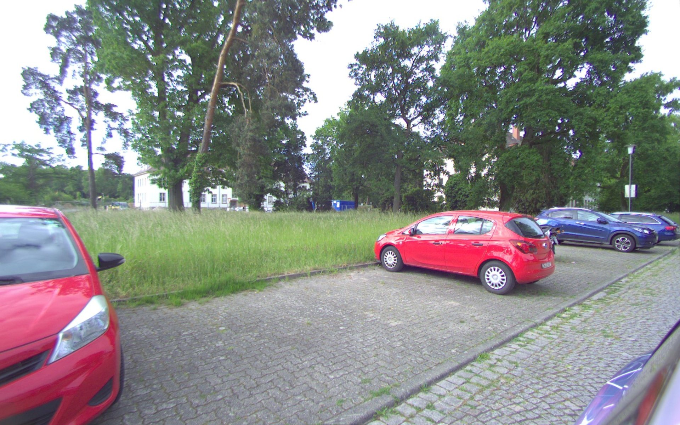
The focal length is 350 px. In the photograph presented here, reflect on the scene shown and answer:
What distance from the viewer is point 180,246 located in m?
6.99

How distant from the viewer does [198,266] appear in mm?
6641

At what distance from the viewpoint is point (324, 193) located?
54.0 meters

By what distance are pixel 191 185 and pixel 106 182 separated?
58.8 feet

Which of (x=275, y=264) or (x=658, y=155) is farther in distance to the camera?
(x=658, y=155)

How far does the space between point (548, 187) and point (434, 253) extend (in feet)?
166

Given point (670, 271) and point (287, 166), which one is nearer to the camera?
point (670, 271)

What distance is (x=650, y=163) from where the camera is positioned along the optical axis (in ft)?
184

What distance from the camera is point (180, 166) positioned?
2729 cm

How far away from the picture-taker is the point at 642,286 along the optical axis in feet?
23.3

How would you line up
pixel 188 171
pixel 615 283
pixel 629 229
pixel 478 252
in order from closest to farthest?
1. pixel 478 252
2. pixel 615 283
3. pixel 629 229
4. pixel 188 171

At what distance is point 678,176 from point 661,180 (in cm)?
1268

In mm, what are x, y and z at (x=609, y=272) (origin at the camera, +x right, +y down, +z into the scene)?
(6579, 1476, 8442)

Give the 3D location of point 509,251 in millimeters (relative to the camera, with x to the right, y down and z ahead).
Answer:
(3138, 756, 6326)

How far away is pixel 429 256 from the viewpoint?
7.56 metres

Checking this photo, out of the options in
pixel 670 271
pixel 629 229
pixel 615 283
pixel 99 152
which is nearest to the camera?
pixel 615 283

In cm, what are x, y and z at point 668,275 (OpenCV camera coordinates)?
(782, 151, 824)

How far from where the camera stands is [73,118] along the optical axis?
123ft

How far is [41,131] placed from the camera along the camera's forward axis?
118 feet

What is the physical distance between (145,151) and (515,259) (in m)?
28.4

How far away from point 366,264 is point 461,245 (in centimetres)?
258

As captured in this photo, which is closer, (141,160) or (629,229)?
(629,229)

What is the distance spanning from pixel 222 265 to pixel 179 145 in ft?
70.3
